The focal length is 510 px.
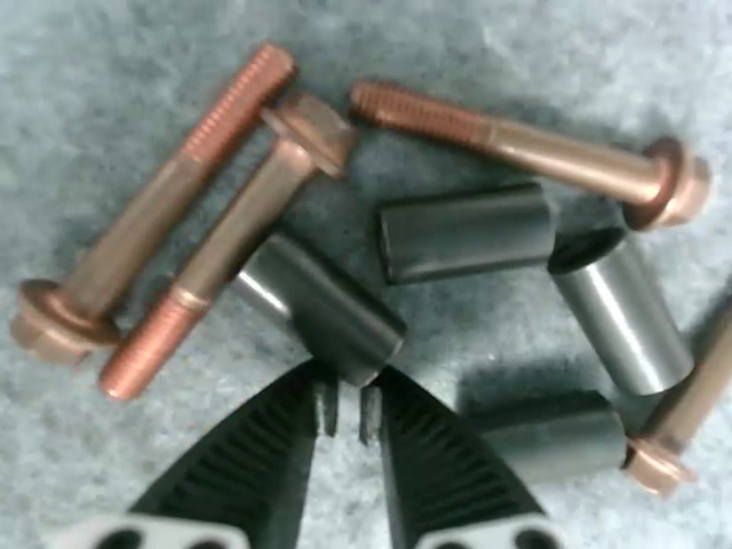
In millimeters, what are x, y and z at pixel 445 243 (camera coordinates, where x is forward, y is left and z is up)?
(90, -12, 6)

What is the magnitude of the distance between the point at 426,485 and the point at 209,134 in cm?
7.0

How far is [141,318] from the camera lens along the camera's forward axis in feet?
0.310

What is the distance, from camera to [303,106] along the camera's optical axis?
8.7 cm

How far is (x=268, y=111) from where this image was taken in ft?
0.288

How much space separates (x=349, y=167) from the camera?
9.7cm

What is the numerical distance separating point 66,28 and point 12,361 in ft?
0.205

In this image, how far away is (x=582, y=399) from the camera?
0.107 meters

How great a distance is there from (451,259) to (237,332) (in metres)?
0.045

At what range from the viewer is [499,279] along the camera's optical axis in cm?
10.4

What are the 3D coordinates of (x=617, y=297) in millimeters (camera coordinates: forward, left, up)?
(94, -43, -4)

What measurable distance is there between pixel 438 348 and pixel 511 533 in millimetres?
39

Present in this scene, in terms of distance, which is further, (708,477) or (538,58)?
(708,477)

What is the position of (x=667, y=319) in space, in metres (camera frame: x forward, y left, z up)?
(0.098, -0.055, -0.008)

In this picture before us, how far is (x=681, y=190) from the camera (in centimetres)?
9.1

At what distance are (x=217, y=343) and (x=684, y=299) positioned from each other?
0.097m

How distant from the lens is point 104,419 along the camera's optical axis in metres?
0.104

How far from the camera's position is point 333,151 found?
3.42 inches

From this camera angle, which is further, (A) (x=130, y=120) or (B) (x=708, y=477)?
(B) (x=708, y=477)

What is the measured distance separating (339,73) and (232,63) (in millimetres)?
18
